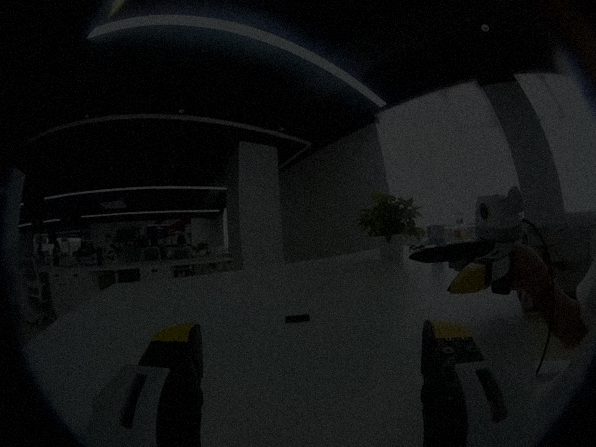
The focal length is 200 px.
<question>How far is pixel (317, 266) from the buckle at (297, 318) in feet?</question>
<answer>about 2.0 feet</answer>
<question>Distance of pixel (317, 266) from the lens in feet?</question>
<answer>about 3.0 feet</answer>
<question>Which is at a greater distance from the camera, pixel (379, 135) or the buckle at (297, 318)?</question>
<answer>pixel (379, 135)</answer>
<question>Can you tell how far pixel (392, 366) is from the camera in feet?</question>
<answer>about 0.5 feet</answer>
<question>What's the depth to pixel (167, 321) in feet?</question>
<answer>about 0.9 feet</answer>
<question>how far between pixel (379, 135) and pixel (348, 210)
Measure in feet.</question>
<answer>about 4.0 feet</answer>
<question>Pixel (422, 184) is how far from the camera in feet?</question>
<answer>about 6.7 feet</answer>
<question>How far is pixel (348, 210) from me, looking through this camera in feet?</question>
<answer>about 9.4 feet</answer>
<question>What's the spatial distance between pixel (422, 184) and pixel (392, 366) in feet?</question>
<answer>about 7.9 feet</answer>
